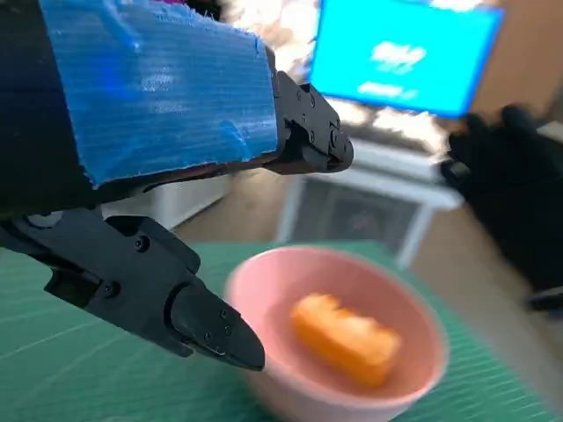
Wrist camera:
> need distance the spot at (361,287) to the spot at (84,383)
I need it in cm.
~28.7 cm.
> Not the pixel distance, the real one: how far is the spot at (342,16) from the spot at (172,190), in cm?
~98.7 cm.
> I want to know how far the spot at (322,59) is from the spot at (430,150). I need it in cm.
~47.4 cm.
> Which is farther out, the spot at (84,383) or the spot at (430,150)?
The spot at (430,150).
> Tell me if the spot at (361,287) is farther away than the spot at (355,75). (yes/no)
No.
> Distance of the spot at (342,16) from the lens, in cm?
~107.7 cm.
